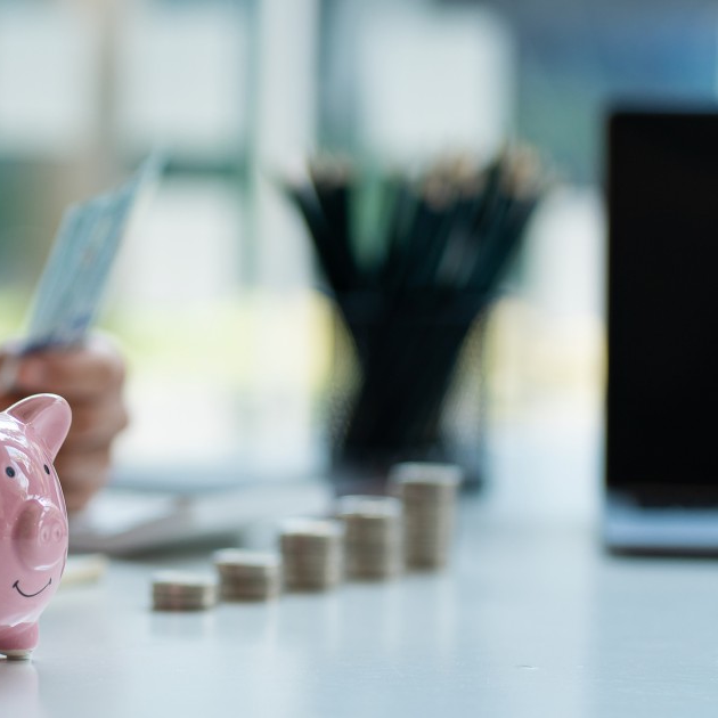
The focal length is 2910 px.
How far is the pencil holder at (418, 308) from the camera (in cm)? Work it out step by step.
Edges: (437, 161), (437, 461)
Real size ~ 15.3 cm
Size in the image = 461 - 161 = 300 px
Distance from the camera = focal length * real size / size in the image = 2910 * 15.3 / 300 = 148.4 cm
